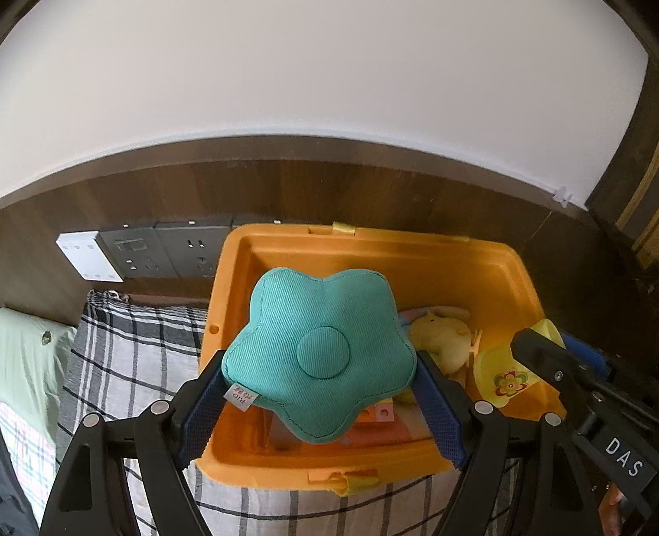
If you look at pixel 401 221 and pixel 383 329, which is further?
pixel 401 221

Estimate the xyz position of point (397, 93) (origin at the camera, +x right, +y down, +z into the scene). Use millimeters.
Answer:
(62, -155, 196)

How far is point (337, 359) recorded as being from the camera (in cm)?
9.1

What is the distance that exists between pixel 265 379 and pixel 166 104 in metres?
0.197

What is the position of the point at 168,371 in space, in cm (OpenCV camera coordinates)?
(-18.3, 11.6, 24.6)

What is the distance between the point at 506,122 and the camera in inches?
8.42

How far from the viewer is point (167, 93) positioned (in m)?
0.137

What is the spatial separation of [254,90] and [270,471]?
0.825 feet

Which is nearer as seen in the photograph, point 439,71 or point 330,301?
point 330,301

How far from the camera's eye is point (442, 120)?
21.7 centimetres

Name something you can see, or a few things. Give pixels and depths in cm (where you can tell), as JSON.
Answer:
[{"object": "teal ribbed-fabric flower cushion", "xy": [319, 353], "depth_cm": 9.1}, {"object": "plaid woven cloth", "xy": [128, 358], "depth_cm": 24.1}, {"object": "orange plastic bin", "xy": [489, 271]}]

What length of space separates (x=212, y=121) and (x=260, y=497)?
346 mm

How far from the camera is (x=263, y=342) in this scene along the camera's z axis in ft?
0.300

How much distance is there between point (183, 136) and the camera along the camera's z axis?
17.0cm

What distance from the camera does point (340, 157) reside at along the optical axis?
7.67 inches

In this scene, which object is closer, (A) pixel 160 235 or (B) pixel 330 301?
(B) pixel 330 301

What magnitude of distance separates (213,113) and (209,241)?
11.5 centimetres

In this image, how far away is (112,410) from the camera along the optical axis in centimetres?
20.4
